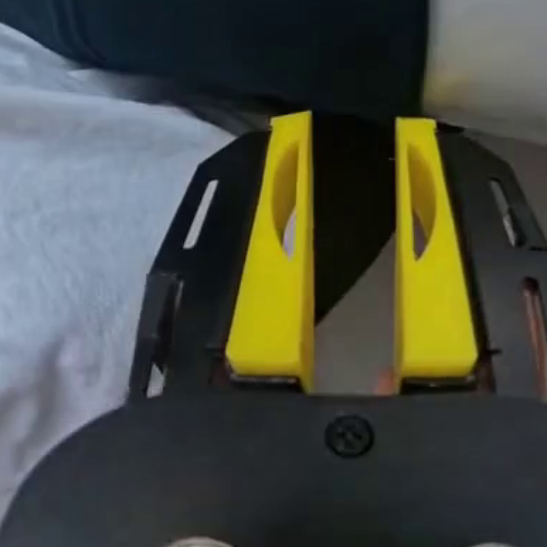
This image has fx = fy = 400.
Along the camera's viewing axis, the spot at (336, 31) is 16cm out.
The distance between the camera and the spot at (203, 466) comes out to 5cm.
The camera is separated from the spot at (418, 30) by 14cm.
Taking the spot at (435, 332) as the reference, the spot at (499, 20) is farther away by 5cm.
The spot at (427, 447) has a depth from the camera of 5cm.
